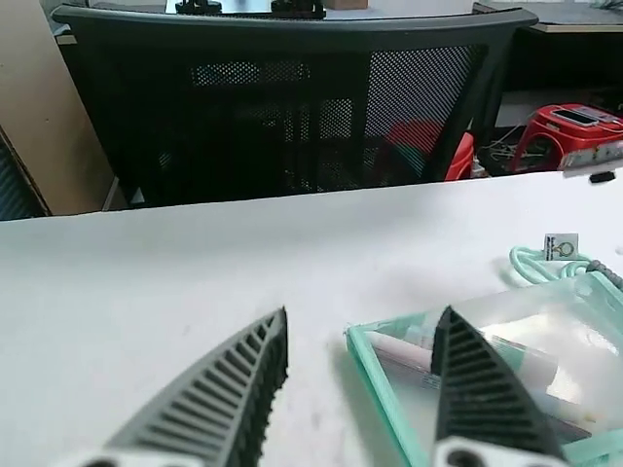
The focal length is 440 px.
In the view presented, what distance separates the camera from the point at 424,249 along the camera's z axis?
1.372 feet

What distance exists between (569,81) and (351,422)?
78.74 inches

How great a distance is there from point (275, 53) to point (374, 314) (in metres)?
0.257

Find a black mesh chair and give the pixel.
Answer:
[293,97]

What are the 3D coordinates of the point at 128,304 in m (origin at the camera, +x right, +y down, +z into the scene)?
(-0.151, 0.058, 0.360)

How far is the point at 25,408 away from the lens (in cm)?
28.7

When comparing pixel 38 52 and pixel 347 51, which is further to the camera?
pixel 38 52

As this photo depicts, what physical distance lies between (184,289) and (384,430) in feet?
0.644

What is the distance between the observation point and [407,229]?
0.444 m

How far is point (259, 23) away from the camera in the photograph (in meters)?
0.385

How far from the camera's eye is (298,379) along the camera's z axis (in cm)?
30.3

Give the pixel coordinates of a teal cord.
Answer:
[540, 261]

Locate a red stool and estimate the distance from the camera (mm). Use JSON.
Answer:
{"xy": [574, 127], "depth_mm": 1380}

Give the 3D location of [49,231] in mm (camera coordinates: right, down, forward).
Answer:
(-261, -2, 436)

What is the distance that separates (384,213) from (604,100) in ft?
6.205

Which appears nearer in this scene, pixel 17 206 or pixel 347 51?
pixel 347 51

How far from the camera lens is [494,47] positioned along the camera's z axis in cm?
46.5

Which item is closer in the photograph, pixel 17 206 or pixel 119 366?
pixel 119 366

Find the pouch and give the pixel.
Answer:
[506,336]

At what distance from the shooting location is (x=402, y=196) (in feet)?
1.614

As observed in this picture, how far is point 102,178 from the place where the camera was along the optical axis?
4.674 feet
